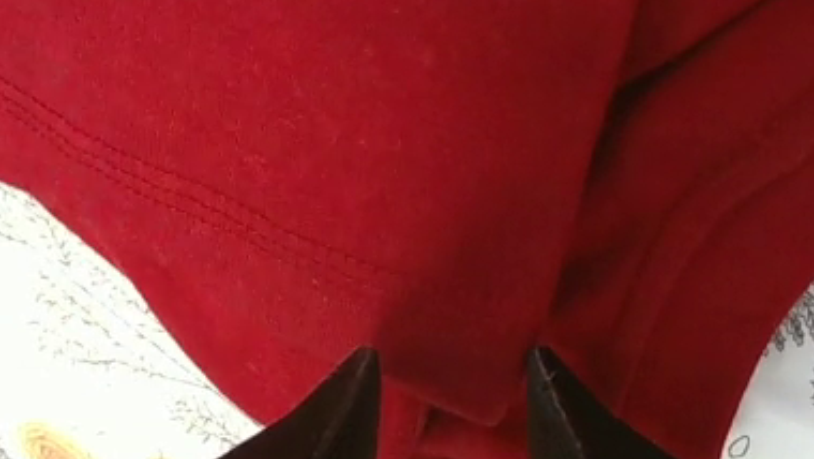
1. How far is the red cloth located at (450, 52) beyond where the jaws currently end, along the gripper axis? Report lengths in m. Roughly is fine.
0.02
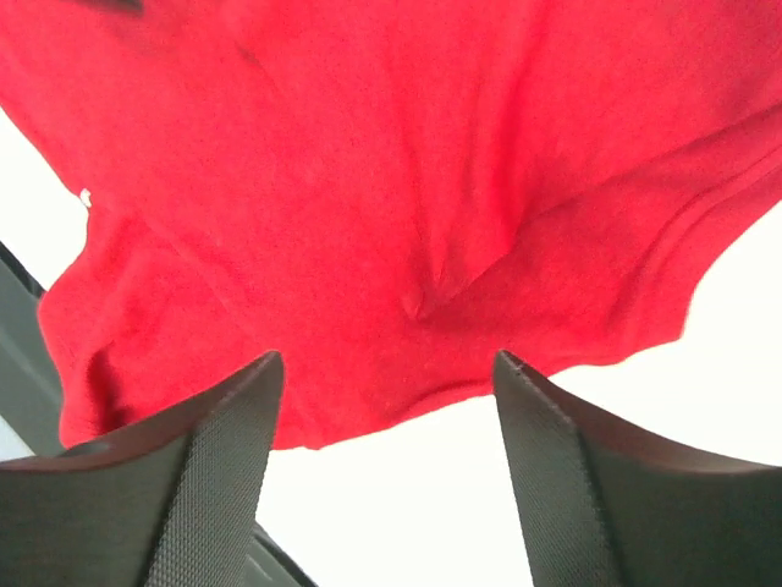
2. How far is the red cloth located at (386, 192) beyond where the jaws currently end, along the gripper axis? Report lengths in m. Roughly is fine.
0.10
